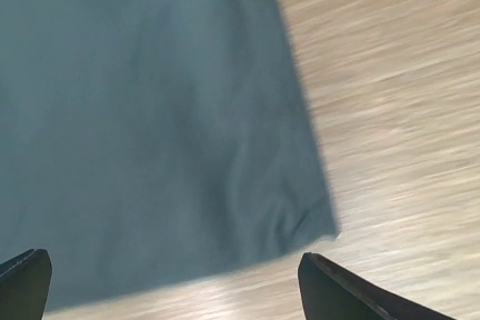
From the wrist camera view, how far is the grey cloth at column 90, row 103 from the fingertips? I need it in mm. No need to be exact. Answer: 216
